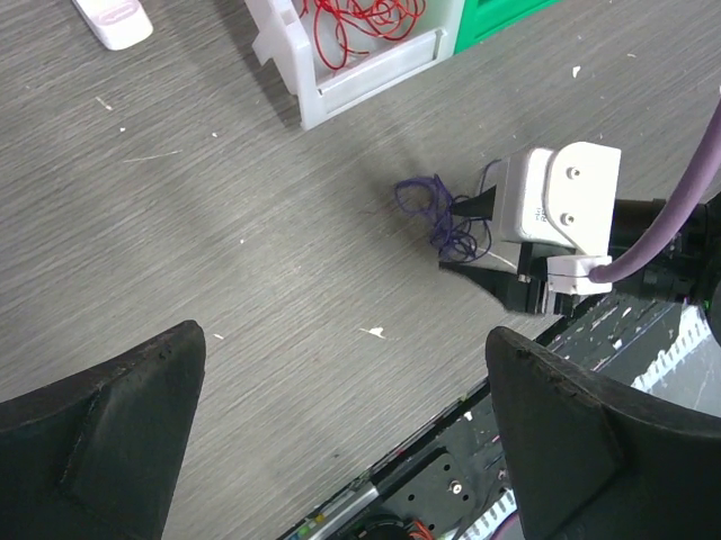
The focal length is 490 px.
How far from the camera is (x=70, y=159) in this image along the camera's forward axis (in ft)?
0.958

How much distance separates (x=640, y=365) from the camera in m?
0.502

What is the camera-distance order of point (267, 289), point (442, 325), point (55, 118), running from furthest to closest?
point (442, 325) → point (267, 289) → point (55, 118)

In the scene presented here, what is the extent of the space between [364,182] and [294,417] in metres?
0.188

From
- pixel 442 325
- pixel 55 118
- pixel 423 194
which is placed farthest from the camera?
pixel 442 325

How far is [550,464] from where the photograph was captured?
0.101 m

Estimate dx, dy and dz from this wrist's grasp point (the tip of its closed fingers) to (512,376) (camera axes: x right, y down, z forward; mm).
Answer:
(44, 8, -25)

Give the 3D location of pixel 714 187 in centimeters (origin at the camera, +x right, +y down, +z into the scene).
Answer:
(36.6, -8.6, 50.6)

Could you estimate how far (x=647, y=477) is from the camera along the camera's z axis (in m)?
0.068

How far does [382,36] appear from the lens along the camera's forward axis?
34.6 centimetres

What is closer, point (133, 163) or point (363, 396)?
point (133, 163)

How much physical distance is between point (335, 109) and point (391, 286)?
143mm

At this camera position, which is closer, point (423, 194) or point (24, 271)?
point (24, 271)

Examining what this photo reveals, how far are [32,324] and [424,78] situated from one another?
318 mm

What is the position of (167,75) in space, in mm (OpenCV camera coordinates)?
(-122, -123, 304)

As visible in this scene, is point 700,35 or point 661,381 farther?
point 661,381

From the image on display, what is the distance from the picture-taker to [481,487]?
1.477ft

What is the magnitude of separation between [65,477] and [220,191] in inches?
10.65

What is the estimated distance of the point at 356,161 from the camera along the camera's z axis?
36.0cm

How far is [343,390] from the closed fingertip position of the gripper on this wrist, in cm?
24.9

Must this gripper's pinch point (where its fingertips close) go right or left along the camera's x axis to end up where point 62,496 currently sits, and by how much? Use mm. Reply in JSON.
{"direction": "left", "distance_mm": 41}

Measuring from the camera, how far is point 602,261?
0.711 feet

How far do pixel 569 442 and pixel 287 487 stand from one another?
1.102ft

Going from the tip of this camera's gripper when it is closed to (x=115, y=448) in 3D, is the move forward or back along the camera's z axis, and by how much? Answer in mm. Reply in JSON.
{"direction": "back", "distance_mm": 58}

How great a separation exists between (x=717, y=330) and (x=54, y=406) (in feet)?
0.744

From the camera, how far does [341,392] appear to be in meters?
0.385

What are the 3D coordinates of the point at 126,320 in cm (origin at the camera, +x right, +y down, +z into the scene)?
(-15.5, 3.3, 31.8)
